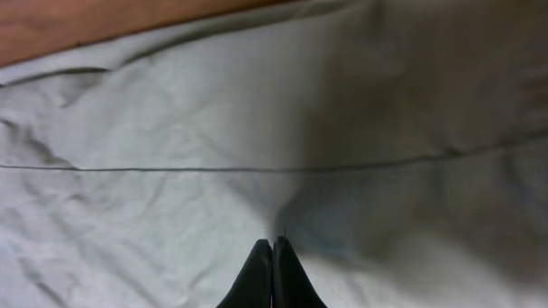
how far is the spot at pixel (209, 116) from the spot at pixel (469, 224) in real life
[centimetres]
12.3
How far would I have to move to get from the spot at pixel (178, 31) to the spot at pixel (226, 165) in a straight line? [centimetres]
7.2
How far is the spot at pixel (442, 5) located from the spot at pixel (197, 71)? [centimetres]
10.7
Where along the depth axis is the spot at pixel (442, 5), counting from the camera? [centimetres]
10.1
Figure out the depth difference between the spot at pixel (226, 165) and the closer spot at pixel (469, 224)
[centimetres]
4.1
